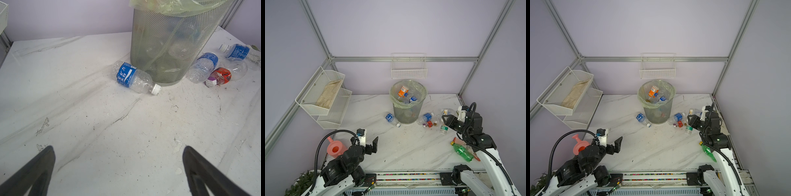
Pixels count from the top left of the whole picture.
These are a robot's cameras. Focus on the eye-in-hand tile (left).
From the jaws, how far left or right is the lone blue bottle at (133,77) in centimeters? Tell me briefly.
My estimate is 4.6cm to the right.
Give the along-axis distance from the fingertip plane to the lone blue bottle at (133,77). Give it in centimeters. Tell me briefly.
Around 28.9cm forward.
